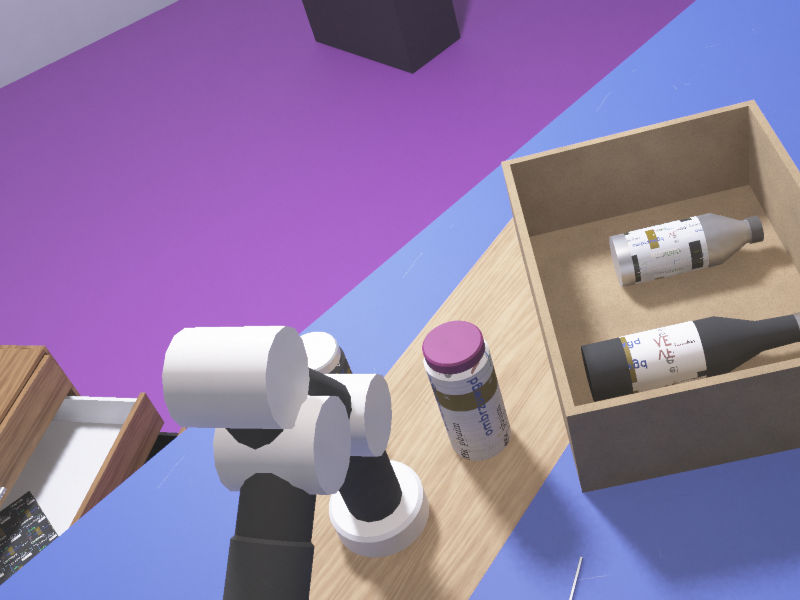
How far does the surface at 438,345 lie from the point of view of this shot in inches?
~37.5 inches
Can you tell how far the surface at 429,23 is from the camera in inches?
~131.8 inches
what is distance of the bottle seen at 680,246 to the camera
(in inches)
~43.7 inches
